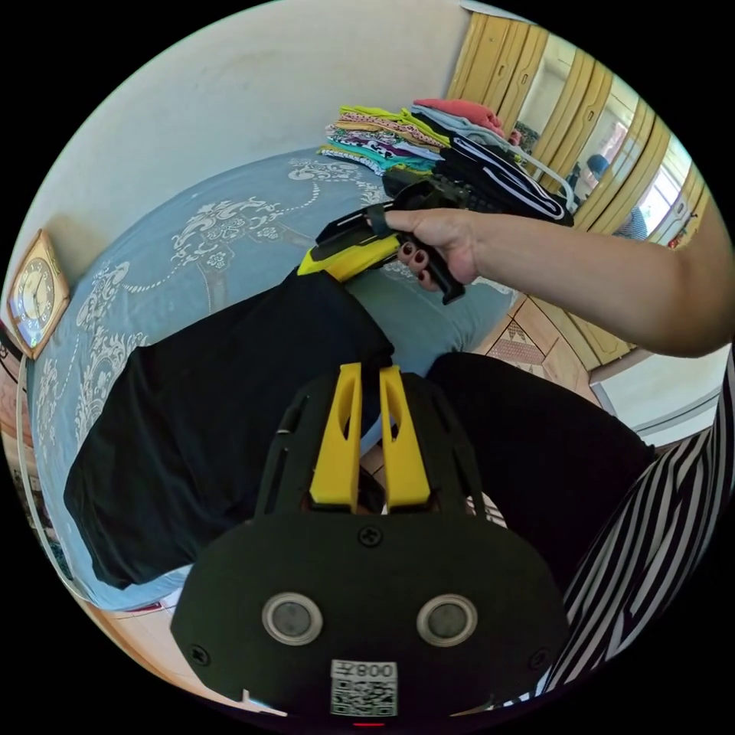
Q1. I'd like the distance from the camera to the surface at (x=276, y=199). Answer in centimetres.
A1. 46.9 cm.

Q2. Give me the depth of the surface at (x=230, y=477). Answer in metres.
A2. 0.221 m.

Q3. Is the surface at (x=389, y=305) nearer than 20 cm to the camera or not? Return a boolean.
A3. False

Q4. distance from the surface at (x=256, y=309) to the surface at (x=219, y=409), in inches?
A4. 6.4 in.

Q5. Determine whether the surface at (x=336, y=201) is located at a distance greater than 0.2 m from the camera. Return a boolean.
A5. True

